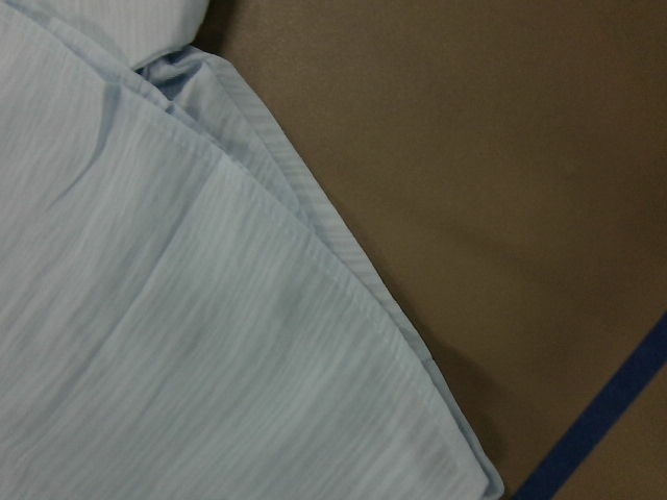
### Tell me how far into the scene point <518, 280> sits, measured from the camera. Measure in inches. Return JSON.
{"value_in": 6.8}

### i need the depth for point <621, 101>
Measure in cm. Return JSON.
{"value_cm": 17.0}

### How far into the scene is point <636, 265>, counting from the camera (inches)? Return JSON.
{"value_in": 6.5}

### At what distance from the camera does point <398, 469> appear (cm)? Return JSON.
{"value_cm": 17.4}

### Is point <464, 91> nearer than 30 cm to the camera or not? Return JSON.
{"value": true}

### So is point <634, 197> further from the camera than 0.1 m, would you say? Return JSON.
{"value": true}

